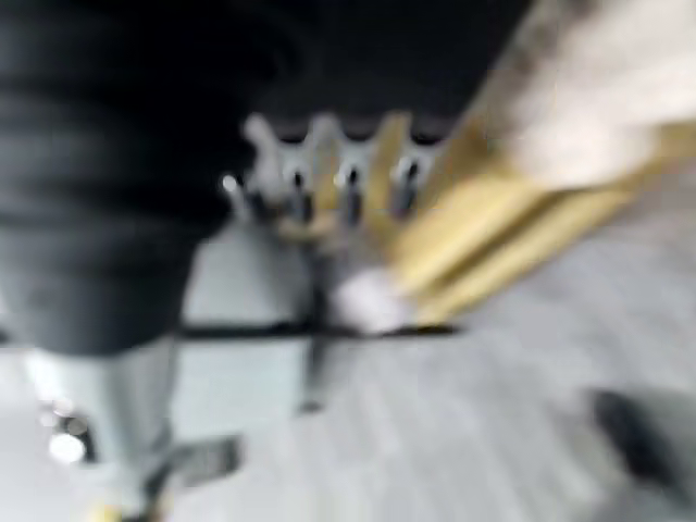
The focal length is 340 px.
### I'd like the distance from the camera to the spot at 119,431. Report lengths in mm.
Roughly 232 millimeters.

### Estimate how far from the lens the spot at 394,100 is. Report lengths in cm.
About 8.2 centimeters from the camera.

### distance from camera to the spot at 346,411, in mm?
955 millimeters from the camera.

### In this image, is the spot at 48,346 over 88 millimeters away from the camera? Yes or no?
yes

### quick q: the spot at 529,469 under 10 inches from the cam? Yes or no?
no

